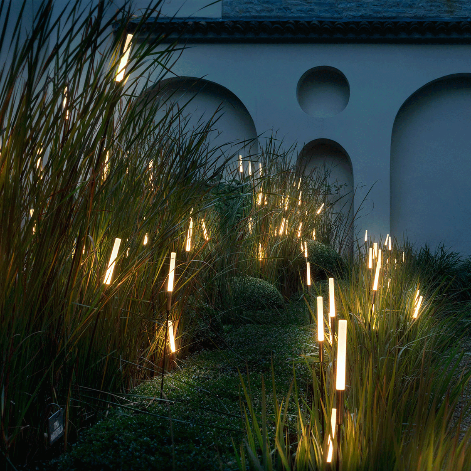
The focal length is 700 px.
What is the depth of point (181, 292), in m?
3.721
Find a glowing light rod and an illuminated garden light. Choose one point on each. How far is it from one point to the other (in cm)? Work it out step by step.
Glowing light rod: at (124, 59), depth ~ 291.7 cm
Illuminated garden light: at (341, 368), depth ~ 250.3 cm
Offset across the image ~ 148.3 cm
Depth offset = 291.7 - 250.3 = 41.4 cm
Straight-line distance = sqrt(offset across the image**2 + depth offset**2) = sqrt(148.3**2 + 41.4**2) = 154.0 cm
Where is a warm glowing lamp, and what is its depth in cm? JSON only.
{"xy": [332, 435], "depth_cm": 265.0}
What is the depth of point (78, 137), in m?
2.735
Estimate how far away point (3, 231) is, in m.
2.654
